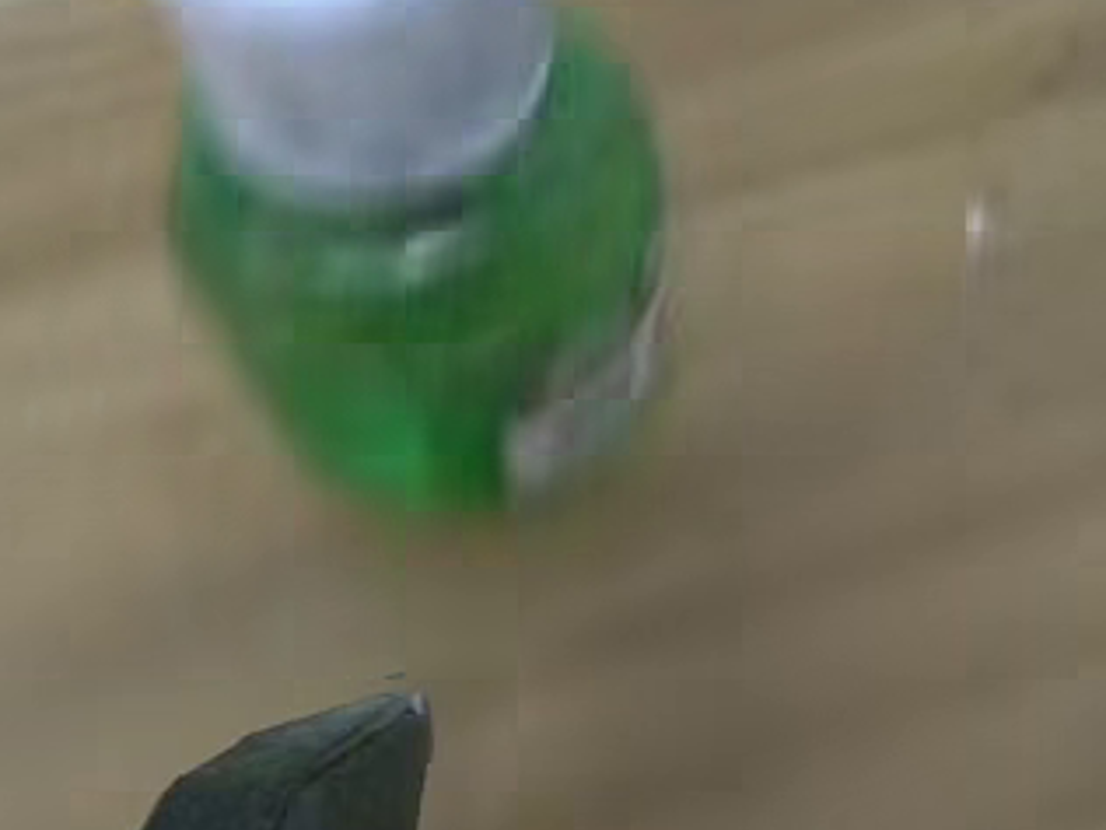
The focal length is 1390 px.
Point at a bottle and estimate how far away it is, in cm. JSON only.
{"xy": [418, 187], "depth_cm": 10.6}
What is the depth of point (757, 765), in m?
0.132
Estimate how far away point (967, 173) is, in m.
0.167
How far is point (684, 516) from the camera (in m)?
0.145
